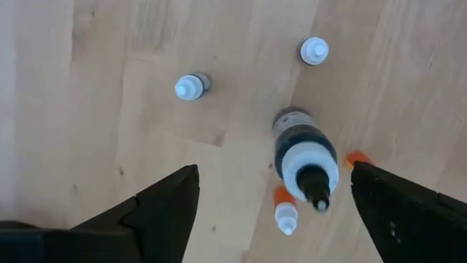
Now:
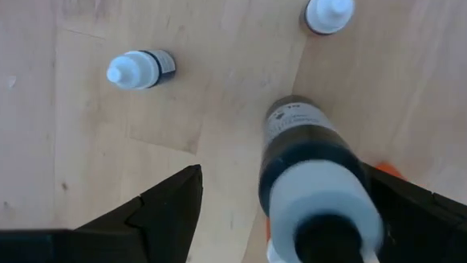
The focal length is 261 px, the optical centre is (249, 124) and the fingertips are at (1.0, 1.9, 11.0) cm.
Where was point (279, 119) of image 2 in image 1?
[284, 122]
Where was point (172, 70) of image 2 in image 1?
[208, 87]
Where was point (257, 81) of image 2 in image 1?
[268, 94]
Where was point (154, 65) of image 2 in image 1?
[200, 84]
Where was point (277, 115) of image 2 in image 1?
[283, 120]
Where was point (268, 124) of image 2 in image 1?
[277, 126]
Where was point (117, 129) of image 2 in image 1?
[165, 129]
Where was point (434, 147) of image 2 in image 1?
[391, 138]
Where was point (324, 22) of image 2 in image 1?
[311, 58]
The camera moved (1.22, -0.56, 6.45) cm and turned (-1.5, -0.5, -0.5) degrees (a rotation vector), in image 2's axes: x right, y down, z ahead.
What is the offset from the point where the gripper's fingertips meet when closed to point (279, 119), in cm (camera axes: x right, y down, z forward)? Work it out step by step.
Same point in image 1: (284, 122)
Lens distortion: small
Corrected for the turn = (284, 122) rotated by (1.5, 0.5, 0.5) degrees = (286, 115)
Parallax in x = 286 - 279 = 7 px, too small to triangulate
Estimated depth ≈ 11.2 cm
Right of the camera = (x - centre x) * depth / focal length = (279 - 249) * 11.2 / 261 = 1.3 cm
Down from the camera = (y - centre y) * depth / focal length = (119 - 124) * 11.2 / 261 = -0.2 cm
Offset = (right, down, depth) - fingertips = (1.3, -0.2, 11.2) - (1.0, 1.9, 11.0) = (0.3, -2.1, 0.2) cm
Is that point where the fingertips would close? no
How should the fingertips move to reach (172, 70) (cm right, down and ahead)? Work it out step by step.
Same point in image 1: (208, 87)
Lens distortion: small
Corrected for the turn = (208, 87) rotated by (1.5, 0.5, 0.5) degrees = (211, 80)
Parallax in x = 211 - 172 = 39 px
Pixels from centre = 211 - 249 = -38 px
Depth = (focal length * move right - pixels from centre * move ahead) / parallax = (261 * 1.22 - (-38) * 6.45) / 39 = (318.42 - (-245.1)) / 39 = 563.52 / 39 = 14.4 cm
Right of the camera = (x - centre x) * depth / focal length = (172 - 249) * 14.4 / 261 = -4.2 cm
Down from the camera = (y - centre y) * depth / focal length = (70 - 124) * 14.4 / 261 = -3.0 cm
Offset = (right, down, depth) - fingertips = (-4.2, -3.0, 14.4) - (1.0, 1.9, 11.0) = (-5.2, -4.9, 3.4) cm
Is that point where the fingertips would close? no
